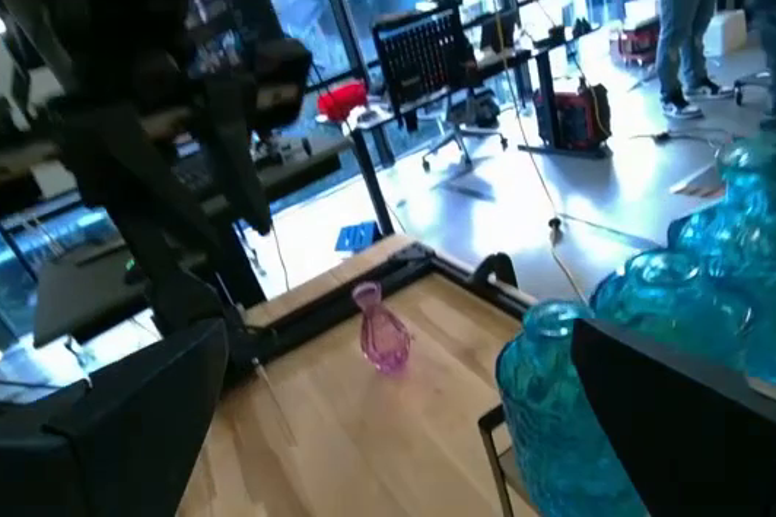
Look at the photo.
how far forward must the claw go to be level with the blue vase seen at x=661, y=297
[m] Around 0.103 metres
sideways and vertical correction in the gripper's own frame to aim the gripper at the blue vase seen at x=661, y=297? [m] 0.130 metres right, 0.041 metres down
